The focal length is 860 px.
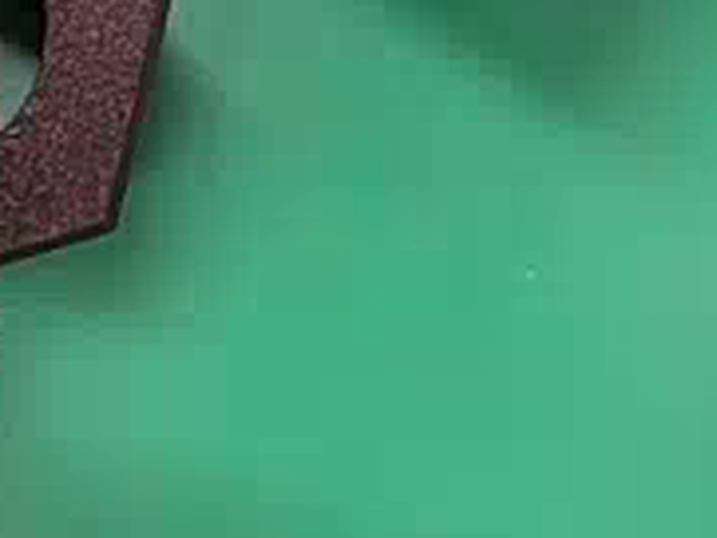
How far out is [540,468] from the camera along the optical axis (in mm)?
255

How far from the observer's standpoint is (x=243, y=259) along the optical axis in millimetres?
216

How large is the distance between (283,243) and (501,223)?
6.3 cm

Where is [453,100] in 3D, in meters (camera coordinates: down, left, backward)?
(-0.046, -0.026, -0.230)

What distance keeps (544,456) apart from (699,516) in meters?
0.065

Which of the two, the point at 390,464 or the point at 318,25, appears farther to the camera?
the point at 390,464

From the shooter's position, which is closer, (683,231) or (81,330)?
(81,330)

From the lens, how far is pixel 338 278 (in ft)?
0.739

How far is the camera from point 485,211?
238 millimetres

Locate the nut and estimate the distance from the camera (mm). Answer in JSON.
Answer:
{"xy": [101, 41], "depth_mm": 139}

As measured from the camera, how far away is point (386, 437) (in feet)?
0.772

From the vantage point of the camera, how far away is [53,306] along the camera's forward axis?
0.200 metres

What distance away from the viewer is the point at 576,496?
0.857 feet

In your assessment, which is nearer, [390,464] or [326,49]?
[326,49]

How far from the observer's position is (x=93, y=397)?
0.677 feet

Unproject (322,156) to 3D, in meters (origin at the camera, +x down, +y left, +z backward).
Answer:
(-0.029, 0.009, -0.220)

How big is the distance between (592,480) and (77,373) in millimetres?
154

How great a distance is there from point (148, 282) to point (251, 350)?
31mm
